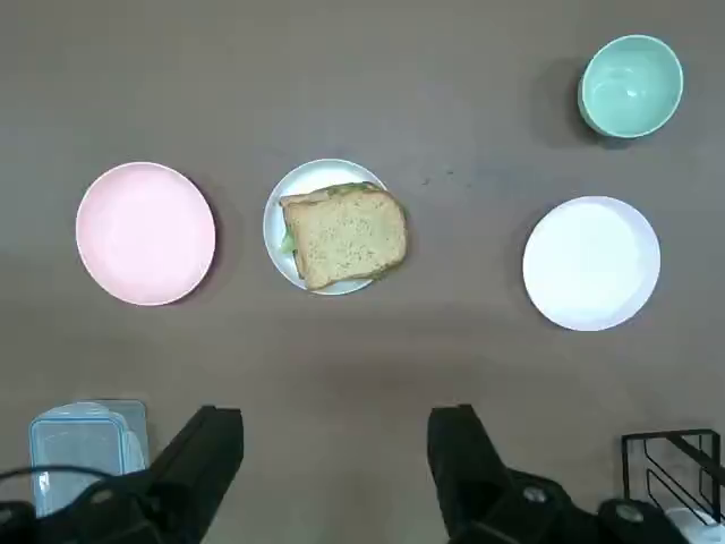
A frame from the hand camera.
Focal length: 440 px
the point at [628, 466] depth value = 637 mm.
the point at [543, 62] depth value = 580 mm.
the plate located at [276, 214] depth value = 605 mm.
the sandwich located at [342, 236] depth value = 556 mm.
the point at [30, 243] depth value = 639 mm.
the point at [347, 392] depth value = 645 mm.
